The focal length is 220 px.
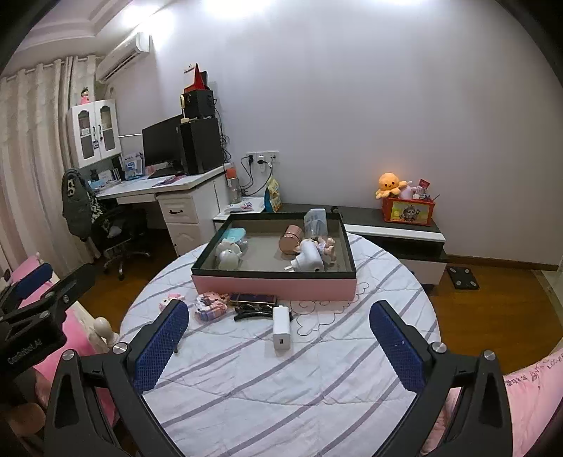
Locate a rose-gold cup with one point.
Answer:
[291,239]

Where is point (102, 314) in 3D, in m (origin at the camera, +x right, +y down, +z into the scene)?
(-1.357, 0.573, 1.206)

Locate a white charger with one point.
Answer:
[282,331]

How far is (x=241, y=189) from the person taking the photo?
5.468 feet

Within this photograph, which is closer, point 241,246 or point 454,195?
point 241,246

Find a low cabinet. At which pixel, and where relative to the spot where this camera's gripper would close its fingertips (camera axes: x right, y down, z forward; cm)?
(394, 229), offset (69.2, -10.8, 102.4)

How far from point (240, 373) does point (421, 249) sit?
4.186 feet

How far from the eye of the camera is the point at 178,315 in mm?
96

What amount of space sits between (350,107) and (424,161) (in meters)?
0.62

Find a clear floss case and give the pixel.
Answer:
[316, 219]

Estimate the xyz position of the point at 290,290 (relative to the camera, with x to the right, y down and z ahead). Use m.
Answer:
(0.021, 0.082, 0.350)

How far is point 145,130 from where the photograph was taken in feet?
4.81

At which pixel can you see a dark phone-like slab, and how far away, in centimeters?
(252, 298), 35.6 centimeters

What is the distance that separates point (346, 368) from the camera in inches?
9.27

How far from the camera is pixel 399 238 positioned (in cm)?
109.9

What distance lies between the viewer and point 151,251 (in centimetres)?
195.8

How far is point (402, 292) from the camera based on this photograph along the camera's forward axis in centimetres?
33.5

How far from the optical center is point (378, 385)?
203 millimetres

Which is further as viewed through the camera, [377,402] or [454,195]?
[454,195]

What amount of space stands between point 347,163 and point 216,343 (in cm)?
137.0

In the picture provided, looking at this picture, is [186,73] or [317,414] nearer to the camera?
[317,414]

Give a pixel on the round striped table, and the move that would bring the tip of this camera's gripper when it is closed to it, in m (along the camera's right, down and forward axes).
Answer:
(317, 352), offset (0.053, 0.115, 0.137)

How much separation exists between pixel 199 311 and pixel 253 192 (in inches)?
55.50
